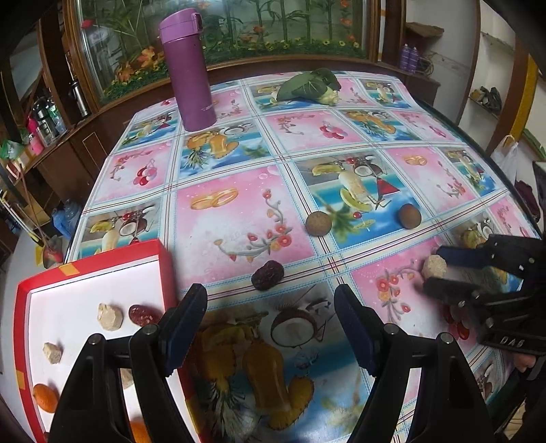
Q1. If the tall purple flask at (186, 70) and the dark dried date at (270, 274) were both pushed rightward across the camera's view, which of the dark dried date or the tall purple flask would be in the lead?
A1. the dark dried date

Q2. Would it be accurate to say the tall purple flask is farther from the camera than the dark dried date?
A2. yes

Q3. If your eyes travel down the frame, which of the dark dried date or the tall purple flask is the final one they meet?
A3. the dark dried date

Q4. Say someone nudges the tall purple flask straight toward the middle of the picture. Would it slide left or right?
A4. right

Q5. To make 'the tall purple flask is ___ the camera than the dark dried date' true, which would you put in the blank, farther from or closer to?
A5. farther from

